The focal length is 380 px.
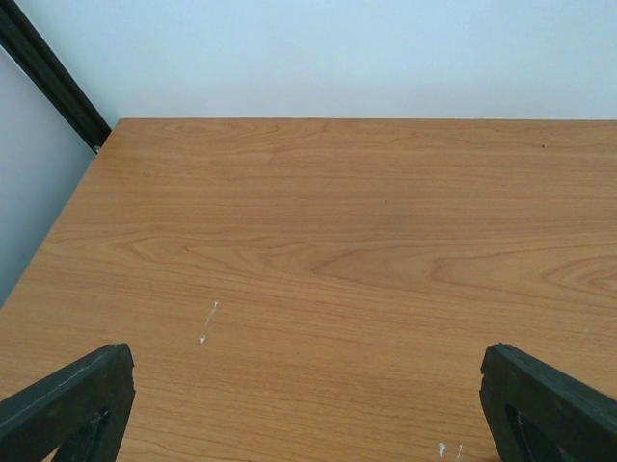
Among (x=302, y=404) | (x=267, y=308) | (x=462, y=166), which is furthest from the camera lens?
(x=462, y=166)

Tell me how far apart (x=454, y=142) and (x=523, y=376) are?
37.9cm

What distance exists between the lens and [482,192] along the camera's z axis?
1.217 ft

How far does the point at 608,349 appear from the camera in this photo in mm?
280

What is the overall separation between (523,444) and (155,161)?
1.534 ft

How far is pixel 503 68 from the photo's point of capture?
377 mm

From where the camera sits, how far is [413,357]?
0.969 ft

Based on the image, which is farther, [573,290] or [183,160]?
[183,160]

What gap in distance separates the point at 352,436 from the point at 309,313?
100mm

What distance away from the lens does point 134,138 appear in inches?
19.45

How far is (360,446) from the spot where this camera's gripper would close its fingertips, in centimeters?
21.3

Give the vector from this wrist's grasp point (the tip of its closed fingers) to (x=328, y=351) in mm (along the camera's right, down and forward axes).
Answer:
(18, 62, 212)

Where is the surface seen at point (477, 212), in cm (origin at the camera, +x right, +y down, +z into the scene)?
(16.6, -2.0, 36.0)

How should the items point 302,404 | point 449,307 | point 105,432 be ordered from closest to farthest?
point 105,432
point 302,404
point 449,307

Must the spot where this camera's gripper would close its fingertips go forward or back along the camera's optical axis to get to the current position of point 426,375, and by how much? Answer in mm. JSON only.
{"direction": "forward", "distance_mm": 192}

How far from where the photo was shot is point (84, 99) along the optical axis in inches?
19.49

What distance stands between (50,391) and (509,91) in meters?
0.459

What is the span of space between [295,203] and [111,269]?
0.655 feet

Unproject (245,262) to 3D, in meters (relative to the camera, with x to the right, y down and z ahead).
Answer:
(-0.057, 0.028, 0.365)

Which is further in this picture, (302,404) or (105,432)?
(302,404)

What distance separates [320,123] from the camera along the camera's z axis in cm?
45.9

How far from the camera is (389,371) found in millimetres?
292

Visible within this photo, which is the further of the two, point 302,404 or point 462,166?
point 462,166

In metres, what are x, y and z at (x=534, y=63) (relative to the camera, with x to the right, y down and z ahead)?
(0.226, -0.167, 0.366)

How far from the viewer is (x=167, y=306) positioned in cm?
35.0

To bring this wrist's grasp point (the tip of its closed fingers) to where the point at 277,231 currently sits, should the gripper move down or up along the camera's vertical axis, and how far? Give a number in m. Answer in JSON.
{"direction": "up", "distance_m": 0.036}

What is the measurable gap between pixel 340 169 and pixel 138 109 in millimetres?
298
